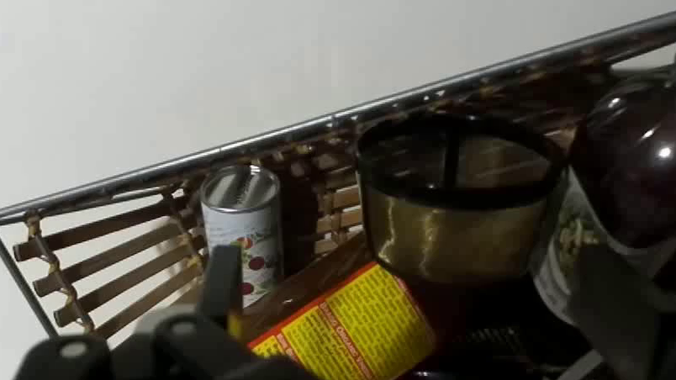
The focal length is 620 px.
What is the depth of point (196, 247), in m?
0.341
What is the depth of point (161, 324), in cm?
11.7
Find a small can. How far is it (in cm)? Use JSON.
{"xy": [241, 230], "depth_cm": 29.1}
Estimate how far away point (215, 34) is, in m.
0.306
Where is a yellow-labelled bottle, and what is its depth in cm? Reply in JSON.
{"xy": [354, 331], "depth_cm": 27.9}
